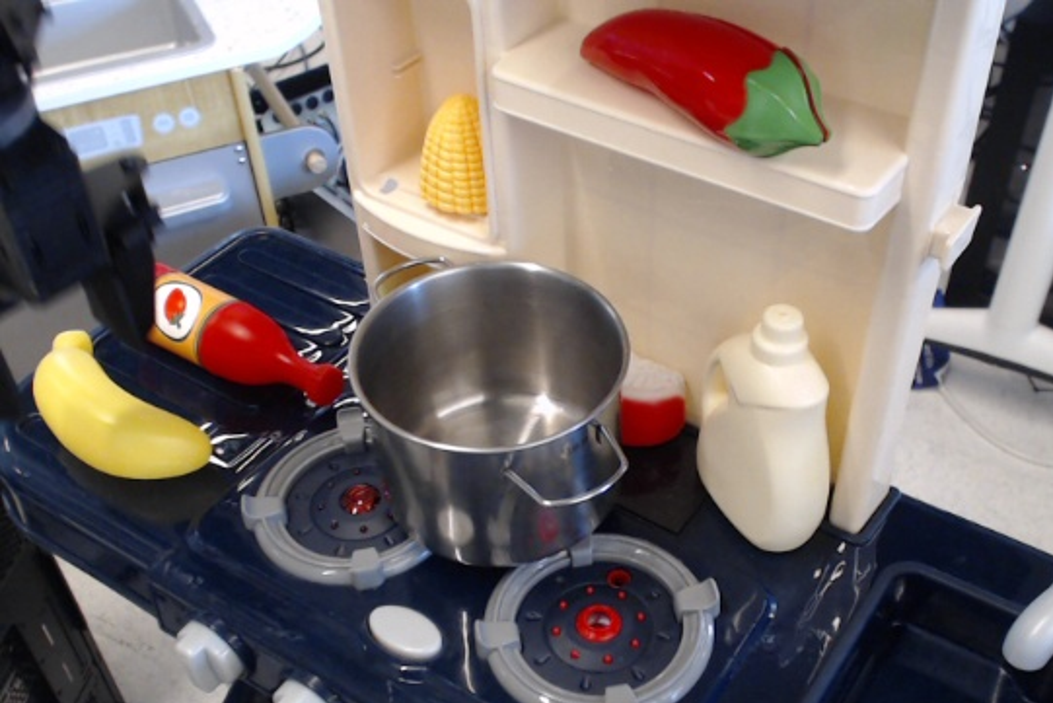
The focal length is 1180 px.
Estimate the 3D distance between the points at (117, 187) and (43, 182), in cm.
5.6
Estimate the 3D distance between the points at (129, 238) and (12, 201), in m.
0.069
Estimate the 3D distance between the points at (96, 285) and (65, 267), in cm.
7.5
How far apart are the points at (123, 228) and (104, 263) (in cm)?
3.5
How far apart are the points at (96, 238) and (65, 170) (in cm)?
2.7
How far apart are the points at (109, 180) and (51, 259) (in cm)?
5.1
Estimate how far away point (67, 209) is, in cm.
34.5
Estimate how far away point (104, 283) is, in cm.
42.2
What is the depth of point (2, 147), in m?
0.331
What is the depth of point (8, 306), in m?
0.386
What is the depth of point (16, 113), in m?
0.337
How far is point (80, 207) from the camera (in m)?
0.349
